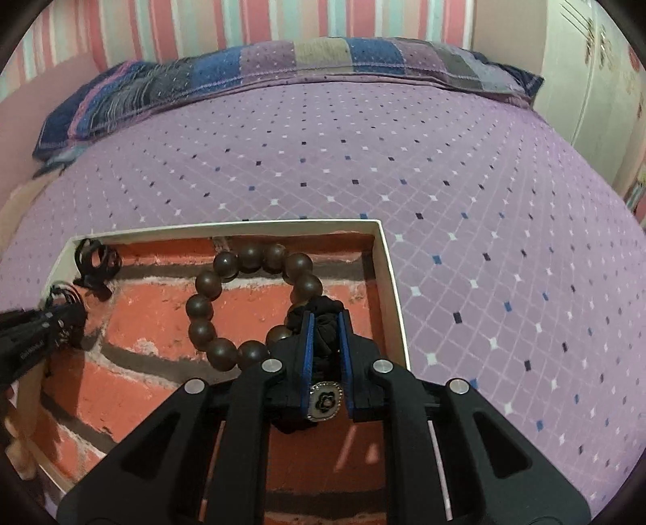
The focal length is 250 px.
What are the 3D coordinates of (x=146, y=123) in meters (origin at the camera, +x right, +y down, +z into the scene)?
(-0.533, -0.406, 0.535)

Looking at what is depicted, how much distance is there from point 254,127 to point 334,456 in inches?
17.19

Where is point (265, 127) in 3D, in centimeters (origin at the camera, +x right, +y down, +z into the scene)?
(-9.2, -21.0, 36.0)

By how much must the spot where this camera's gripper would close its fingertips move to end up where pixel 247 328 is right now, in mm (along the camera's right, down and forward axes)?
(-51, 11, 26)

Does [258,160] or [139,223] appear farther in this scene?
[258,160]

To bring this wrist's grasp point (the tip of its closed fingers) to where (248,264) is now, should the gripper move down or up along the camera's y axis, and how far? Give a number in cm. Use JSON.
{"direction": "up", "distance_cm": 3.1}

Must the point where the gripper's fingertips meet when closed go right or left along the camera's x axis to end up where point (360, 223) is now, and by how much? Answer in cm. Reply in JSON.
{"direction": "right", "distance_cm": 2.5}

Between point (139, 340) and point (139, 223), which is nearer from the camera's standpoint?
point (139, 340)

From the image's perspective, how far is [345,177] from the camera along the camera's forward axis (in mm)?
256

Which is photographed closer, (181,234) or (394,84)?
(181,234)

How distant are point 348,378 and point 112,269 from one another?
23.6 centimetres

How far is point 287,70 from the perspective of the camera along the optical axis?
0.567 meters

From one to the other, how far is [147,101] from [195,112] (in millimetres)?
296

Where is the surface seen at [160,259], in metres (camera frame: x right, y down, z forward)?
(-0.146, 0.002, 0.192)

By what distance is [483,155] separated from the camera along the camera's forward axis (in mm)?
307

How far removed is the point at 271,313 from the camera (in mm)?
162

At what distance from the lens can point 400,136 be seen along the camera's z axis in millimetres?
325

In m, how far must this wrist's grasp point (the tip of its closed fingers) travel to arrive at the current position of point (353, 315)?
0.038

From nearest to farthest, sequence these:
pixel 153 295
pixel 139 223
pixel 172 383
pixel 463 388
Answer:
pixel 463 388 < pixel 172 383 < pixel 153 295 < pixel 139 223

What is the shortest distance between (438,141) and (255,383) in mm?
386

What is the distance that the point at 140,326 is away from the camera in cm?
15.3

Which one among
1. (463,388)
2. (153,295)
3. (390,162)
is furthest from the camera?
(390,162)

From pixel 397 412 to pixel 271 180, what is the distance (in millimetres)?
249

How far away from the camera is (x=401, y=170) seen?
267mm

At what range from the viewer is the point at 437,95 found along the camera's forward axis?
0.532m

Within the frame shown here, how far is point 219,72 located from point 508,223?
79.9 cm

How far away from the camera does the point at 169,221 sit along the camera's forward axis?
22.4 cm
